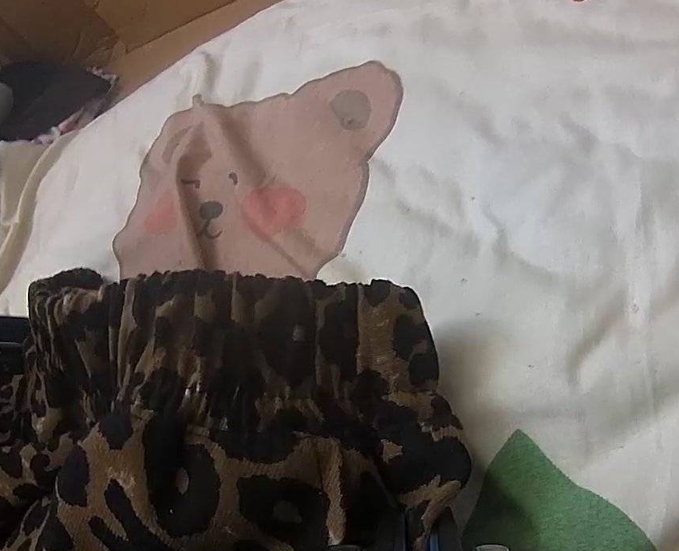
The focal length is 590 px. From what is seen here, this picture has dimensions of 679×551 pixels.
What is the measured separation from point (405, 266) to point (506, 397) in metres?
0.071

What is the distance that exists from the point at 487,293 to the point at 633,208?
0.200 ft

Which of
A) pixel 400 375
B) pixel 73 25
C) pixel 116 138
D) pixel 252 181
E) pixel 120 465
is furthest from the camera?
pixel 73 25

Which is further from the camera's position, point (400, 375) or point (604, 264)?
point (604, 264)

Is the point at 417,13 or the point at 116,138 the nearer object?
the point at 417,13

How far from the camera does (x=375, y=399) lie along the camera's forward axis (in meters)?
0.144

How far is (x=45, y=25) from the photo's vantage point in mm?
634

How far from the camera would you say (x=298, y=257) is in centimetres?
26.3

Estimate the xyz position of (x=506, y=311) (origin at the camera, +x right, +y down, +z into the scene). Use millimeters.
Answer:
(56, 11, 195)

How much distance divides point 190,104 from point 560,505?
368mm

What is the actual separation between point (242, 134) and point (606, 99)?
0.207 metres

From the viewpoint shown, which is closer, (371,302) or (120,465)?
(120,465)

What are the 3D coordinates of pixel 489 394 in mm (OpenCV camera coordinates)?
(48, 37, 182)

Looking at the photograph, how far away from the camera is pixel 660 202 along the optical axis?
0.608 feet

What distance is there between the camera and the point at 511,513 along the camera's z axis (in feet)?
0.517

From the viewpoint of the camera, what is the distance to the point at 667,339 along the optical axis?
159mm

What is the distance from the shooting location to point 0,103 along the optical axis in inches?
23.26

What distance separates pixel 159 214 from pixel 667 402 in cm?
29.5

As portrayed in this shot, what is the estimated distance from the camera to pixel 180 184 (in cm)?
34.9

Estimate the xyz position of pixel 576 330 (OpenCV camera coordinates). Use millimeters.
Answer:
(75, 16, 177)

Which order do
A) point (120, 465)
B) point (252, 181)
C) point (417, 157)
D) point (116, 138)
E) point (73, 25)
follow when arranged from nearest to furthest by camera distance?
point (120, 465), point (417, 157), point (252, 181), point (116, 138), point (73, 25)

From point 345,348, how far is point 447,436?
0.034m

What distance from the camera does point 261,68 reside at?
0.388 m
